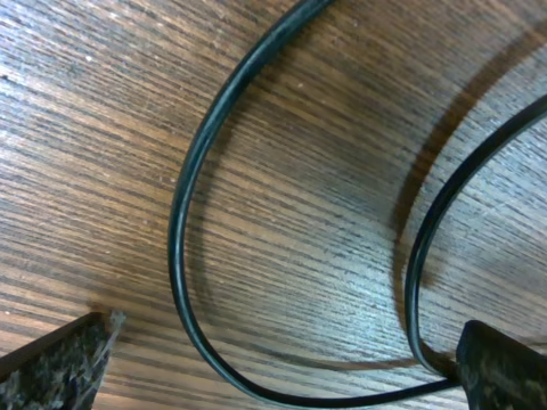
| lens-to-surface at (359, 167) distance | 81mm |
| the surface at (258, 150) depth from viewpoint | 77mm |
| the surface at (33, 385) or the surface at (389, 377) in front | the surface at (33, 385) |
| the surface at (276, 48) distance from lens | 65mm |
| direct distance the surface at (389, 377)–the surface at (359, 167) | 81mm |
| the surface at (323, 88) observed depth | 71mm |
